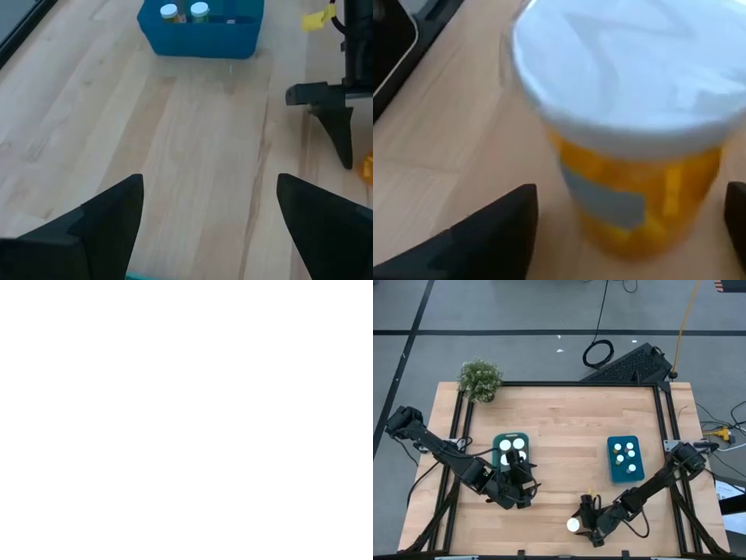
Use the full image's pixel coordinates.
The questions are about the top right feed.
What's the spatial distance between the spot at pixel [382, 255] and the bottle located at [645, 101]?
around 0.099 metres
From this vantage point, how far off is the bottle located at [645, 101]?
around 0.051 metres
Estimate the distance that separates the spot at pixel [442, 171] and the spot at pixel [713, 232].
around 0.090 metres
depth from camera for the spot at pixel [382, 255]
around 0.114 metres
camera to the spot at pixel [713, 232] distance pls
around 0.101 metres
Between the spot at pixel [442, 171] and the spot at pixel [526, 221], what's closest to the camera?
the spot at pixel [526, 221]
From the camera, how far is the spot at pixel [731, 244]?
around 0.098 metres
